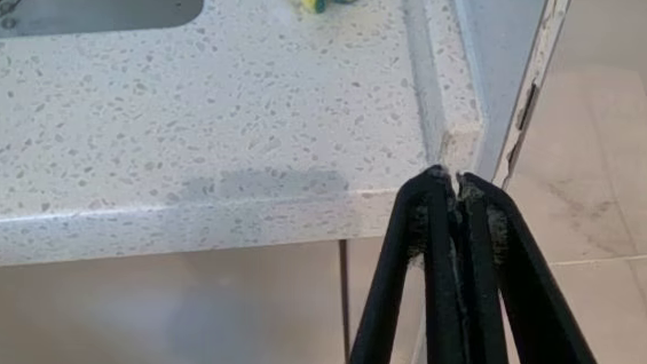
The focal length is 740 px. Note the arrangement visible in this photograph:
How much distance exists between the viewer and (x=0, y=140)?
1.051 feet

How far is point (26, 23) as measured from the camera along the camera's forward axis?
25.22 inches

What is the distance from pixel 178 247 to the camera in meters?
0.316

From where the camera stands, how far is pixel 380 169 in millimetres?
305

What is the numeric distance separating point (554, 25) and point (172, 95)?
7.17 inches

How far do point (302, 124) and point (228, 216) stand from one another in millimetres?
51

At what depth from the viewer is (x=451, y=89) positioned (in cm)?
27.7

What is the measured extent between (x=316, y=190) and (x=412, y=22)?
0.090 metres

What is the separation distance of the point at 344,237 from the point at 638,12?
0.157m

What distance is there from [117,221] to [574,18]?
0.193m

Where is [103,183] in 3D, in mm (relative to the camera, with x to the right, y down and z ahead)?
(-88, 1, 307)

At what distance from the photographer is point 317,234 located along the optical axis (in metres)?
0.312

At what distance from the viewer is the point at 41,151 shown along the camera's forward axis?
316mm

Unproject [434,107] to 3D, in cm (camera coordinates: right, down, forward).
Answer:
(4.5, -3.0, 29.2)

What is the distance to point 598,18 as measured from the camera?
0.198 m

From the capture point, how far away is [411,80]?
329 mm

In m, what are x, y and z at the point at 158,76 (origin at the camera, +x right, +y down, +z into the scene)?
(-0.072, -0.046, 0.336)

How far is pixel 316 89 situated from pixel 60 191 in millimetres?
115
